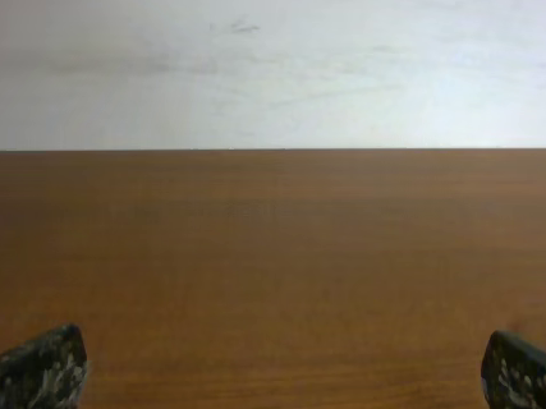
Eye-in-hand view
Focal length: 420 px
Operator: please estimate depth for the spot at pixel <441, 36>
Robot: 537 millimeters
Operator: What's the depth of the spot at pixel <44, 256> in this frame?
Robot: 406 millimeters
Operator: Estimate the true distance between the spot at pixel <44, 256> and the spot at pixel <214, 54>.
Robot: 324 millimeters
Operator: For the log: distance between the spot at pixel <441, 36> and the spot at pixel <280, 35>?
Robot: 214 millimeters
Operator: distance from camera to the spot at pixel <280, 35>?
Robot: 542 millimeters
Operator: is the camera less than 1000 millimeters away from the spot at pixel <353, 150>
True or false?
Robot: true
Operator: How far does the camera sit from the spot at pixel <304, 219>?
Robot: 453 millimeters
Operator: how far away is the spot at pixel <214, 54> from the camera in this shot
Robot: 557 millimeters
